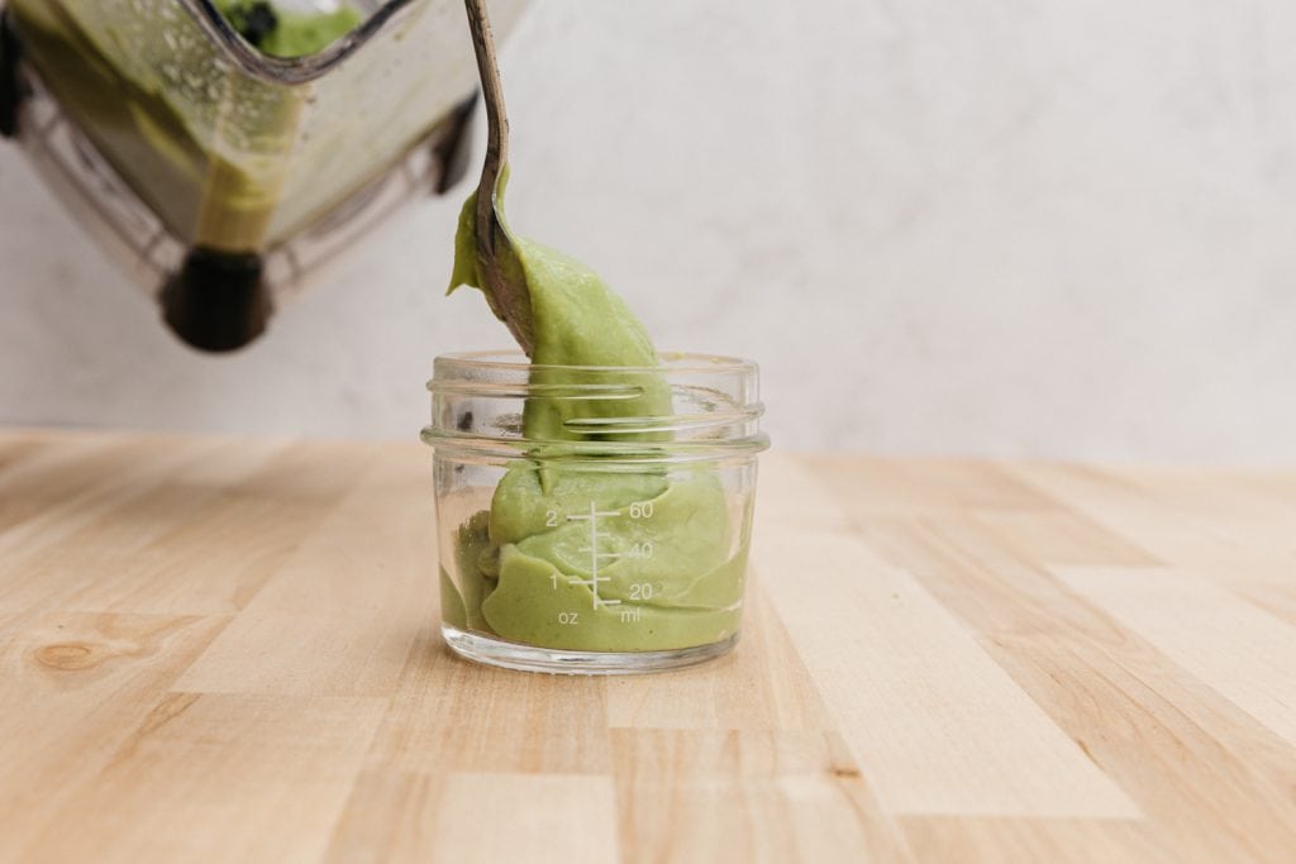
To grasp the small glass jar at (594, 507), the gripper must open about 2.5in.
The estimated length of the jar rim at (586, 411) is 2.6in.
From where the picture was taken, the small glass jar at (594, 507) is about 17.8in away.
